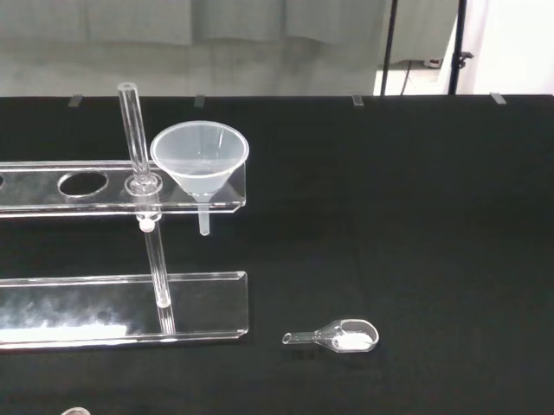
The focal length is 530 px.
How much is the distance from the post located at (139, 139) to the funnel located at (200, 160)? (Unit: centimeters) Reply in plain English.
Around 7.0 cm, point to point.

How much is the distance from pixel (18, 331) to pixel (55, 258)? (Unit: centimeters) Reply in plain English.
Around 11.7 cm, point to point.

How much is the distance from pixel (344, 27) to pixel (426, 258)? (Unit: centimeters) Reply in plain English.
Around 67.1 cm, point to point.

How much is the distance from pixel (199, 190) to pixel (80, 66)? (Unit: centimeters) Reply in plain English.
Around 85.6 cm, point to point.

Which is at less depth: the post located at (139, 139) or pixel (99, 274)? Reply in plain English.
That's the post located at (139, 139).

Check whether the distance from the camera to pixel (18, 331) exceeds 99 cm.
no

